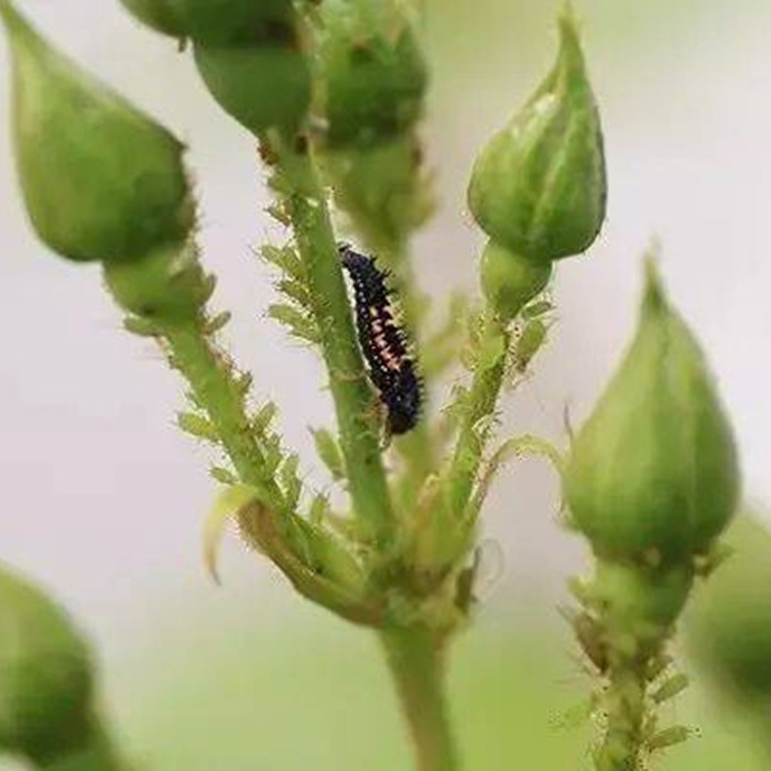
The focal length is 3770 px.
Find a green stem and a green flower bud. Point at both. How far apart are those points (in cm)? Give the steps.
Green stem: pixel (336, 340), depth ≈ 19.4 cm
Green flower bud: pixel (655, 447), depth ≈ 18.7 cm
Gap in the image plane ≈ 1.7 cm
Depth gap = 19.4 − 18.7 = 0.7 cm
Straight-line distance = √(gap in the image plane² + depth gap²) = √(1.7² + 0.7²) = 1.8 cm
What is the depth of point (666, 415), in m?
0.187
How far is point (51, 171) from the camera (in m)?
0.190
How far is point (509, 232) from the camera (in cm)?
19.9
